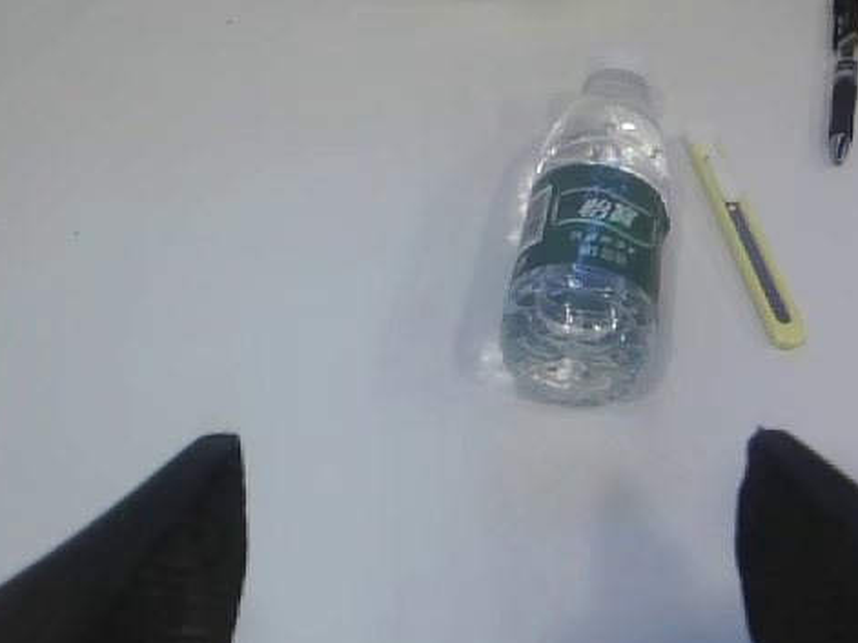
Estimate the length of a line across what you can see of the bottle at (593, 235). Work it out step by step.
Physical size ≈ 5.7 cm
Endpoints: (525, 221), (662, 251)
Apparent size = sqrt((662 - 525)^2 + (251 - 221)^2) = 140 px
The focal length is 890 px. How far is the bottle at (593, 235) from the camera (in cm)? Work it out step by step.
Depth = focal length * physical size / apparent size = 890 * 5.7 / 140 = 36.2 cm
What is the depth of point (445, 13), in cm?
52.6
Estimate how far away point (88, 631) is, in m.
0.076
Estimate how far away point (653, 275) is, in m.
0.356
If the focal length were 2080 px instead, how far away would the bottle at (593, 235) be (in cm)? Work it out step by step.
Depth = focal length * physical size / apparent size = 2080 * 5.7 / 140 = 84.7 cm
